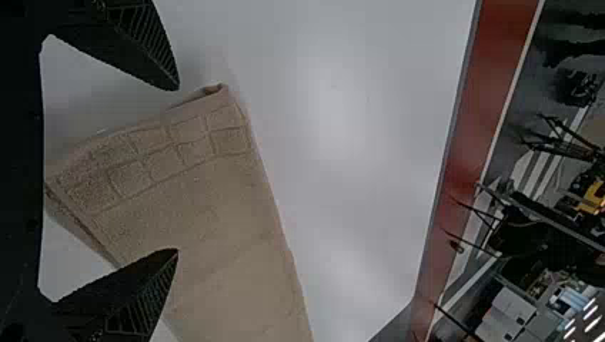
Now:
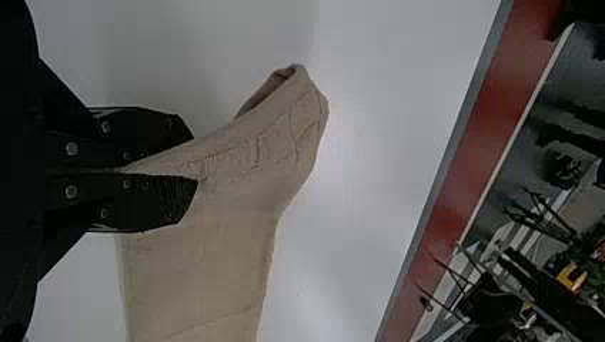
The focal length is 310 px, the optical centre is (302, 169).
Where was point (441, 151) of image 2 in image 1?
[451, 100]
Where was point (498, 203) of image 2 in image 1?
[514, 134]
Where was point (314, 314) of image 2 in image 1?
[354, 279]
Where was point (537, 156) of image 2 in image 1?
[549, 77]
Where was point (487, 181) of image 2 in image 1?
[499, 115]
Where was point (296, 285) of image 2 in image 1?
[333, 257]
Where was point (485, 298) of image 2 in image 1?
[515, 230]
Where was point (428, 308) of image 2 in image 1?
[459, 250]
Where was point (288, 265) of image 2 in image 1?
[323, 240]
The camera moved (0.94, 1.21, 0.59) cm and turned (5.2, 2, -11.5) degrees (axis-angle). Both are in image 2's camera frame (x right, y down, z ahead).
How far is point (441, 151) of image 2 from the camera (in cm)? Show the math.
In image 1: (451, 100)
Lens distortion: small
Corrected for the turn = (451, 100) rotated by (-5.2, -2, 11.5) degrees = (444, 159)
Shift in y = 159 - 151 = 8 px, too small to triangulate
Depth ~ 53.2 cm
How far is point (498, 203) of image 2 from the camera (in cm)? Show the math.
In image 1: (514, 134)
Lens distortion: small
Corrected for the turn = (514, 134) rotated by (-5.2, -2, 11.5) degrees = (498, 203)
Shift in x = 498 - 498 = 0 px, too small to triangulate
Depth ~ 331.2 cm
